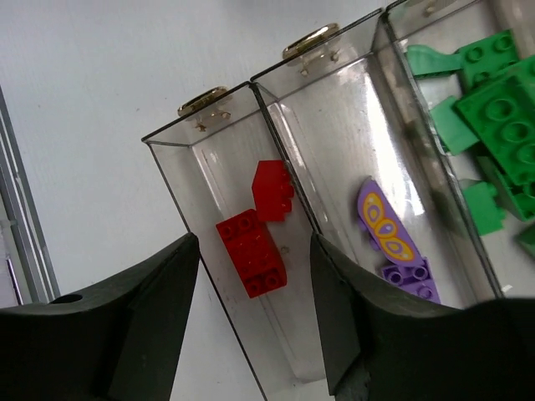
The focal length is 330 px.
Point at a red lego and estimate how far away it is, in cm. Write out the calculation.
Pixel: (252, 248)
Edge pixels: (236, 216), (271, 290)
Size in pixels = √((271 − 236)² + (290 − 216)²) = 82 px
True size ≈ 6.2 cm
Depth = focal length × true size ÷ size in pixels = 330 × 6.2 ÷ 82 = 25.0 cm
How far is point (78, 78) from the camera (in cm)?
28.6
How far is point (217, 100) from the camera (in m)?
0.195
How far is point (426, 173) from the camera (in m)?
0.227
